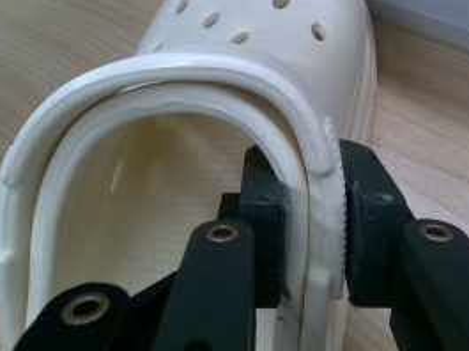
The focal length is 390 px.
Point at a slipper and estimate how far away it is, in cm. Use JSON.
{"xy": [248, 73], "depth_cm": 7.8}
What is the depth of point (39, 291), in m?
0.095
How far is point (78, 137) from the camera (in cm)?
8.7
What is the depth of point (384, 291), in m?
0.079
